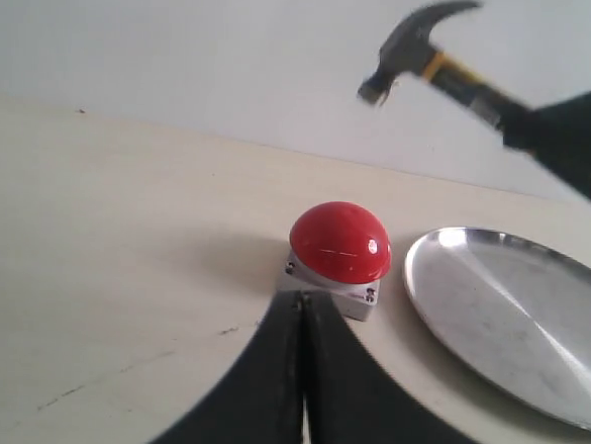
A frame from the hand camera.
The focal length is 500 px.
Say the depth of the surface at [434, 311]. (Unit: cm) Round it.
About 44 cm from the camera.
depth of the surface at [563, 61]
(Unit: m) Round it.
Looks like 0.60 m.
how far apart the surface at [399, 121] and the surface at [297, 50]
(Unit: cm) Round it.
Best guess: 17 cm.
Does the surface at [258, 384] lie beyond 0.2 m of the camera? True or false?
false
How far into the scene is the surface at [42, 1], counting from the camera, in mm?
The depth is 563 mm.
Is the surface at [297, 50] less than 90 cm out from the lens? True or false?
true
